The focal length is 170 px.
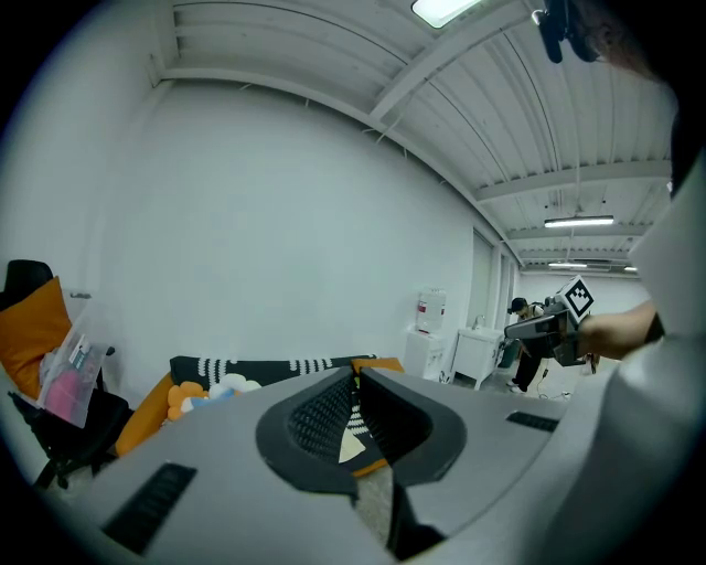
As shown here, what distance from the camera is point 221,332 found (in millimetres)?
885

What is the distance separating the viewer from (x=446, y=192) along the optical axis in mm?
2045

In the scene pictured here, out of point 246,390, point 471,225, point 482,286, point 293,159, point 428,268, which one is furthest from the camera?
point 482,286

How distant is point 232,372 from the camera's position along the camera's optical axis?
2.775ft

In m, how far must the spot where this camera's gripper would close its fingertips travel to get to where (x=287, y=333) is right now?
1.133

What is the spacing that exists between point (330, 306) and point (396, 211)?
3.703ft

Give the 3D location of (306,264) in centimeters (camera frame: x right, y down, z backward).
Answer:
(-33.5, -13.4, -115.5)

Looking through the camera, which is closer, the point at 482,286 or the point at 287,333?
the point at 287,333

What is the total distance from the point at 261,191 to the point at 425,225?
5.457 ft

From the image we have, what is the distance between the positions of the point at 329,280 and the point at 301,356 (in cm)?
60.5

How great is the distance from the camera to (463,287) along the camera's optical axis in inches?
87.95

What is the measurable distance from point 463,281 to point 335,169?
2.263 m

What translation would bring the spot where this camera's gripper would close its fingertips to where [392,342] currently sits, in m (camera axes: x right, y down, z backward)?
(0.372, 0.529, -1.441)

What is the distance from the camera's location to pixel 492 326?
124.03 inches

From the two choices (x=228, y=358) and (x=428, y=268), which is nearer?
(x=228, y=358)

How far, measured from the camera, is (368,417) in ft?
0.292

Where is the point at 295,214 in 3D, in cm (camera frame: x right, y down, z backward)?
(-41.6, -49.1, -110.8)

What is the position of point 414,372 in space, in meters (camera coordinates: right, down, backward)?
(0.619, 0.909, -1.519)

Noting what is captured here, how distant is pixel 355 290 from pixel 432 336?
0.900m

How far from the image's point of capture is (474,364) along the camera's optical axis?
1888 millimetres

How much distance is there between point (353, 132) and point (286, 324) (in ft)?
6.075

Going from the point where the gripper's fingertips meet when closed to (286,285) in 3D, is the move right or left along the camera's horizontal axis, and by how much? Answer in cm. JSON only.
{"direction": "left", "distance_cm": 46.5}

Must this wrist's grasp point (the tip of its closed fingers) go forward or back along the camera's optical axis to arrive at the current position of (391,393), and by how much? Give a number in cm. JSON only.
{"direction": "back", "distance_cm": 3.4}

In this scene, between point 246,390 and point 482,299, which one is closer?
point 246,390

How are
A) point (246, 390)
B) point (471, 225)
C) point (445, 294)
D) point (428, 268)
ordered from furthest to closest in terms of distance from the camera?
point (471, 225) → point (428, 268) → point (445, 294) → point (246, 390)

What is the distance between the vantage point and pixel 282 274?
3.546 ft

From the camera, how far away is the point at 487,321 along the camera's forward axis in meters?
3.267
